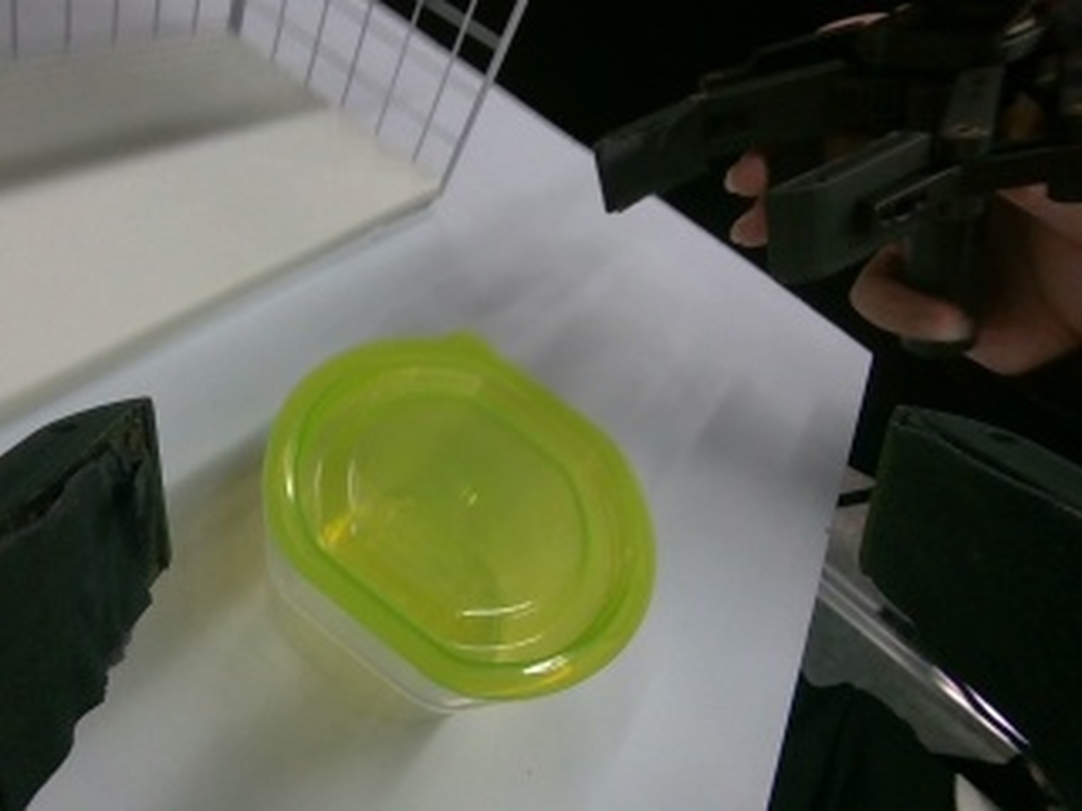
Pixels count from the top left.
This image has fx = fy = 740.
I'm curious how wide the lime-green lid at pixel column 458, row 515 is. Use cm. 10.2 cm.
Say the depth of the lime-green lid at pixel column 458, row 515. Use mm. 200 mm.
